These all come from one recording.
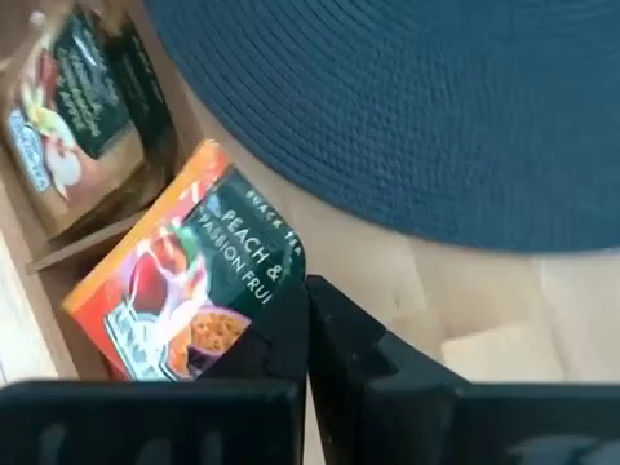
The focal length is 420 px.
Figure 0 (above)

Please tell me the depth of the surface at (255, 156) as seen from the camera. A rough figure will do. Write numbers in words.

Nineteen centimetres

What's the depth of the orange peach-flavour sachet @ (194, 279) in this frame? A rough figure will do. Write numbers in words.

Twelve centimetres

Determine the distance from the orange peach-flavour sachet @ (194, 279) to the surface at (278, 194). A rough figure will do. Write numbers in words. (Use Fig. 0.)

Eight centimetres

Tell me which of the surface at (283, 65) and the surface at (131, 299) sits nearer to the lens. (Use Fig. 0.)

The surface at (131, 299)

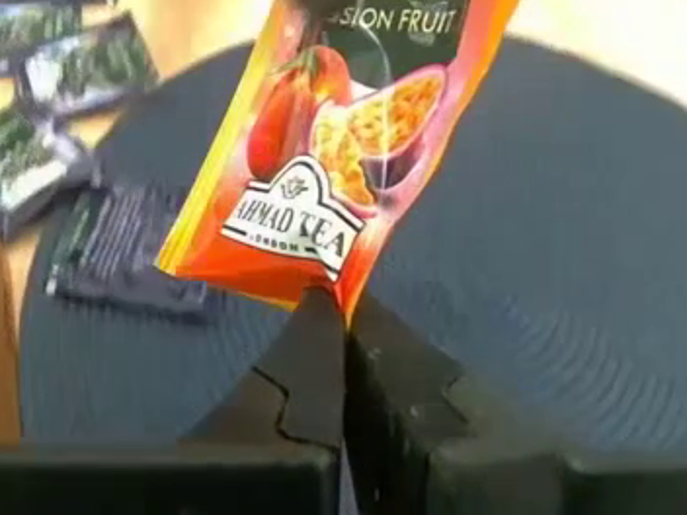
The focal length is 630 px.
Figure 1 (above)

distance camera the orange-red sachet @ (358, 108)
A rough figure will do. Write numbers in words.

Twelve centimetres

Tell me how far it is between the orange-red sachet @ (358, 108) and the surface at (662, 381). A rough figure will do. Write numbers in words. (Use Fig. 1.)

Twenty-two centimetres

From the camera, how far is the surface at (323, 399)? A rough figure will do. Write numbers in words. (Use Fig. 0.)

Nine centimetres

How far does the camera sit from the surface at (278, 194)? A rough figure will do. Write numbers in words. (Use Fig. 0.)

Nineteen centimetres

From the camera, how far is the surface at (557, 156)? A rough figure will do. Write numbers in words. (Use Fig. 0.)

Nineteen centimetres

